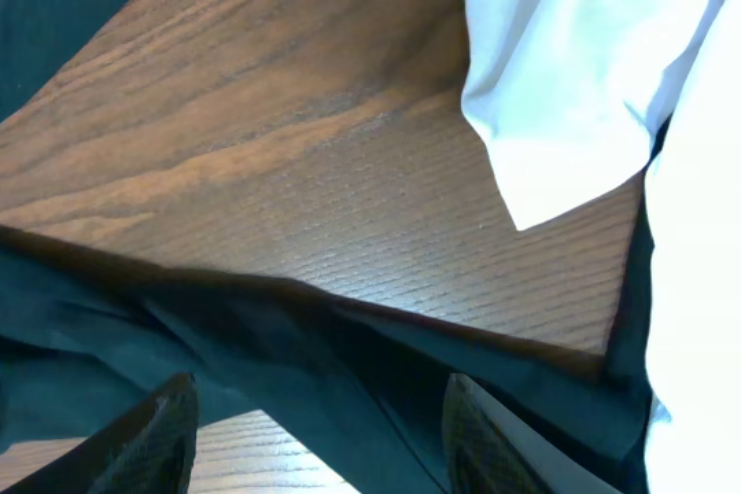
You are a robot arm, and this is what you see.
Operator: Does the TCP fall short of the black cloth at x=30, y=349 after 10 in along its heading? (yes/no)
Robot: No
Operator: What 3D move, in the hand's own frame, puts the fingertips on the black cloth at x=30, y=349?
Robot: Left 17.8 cm, down 9.8 cm, forward 14.5 cm
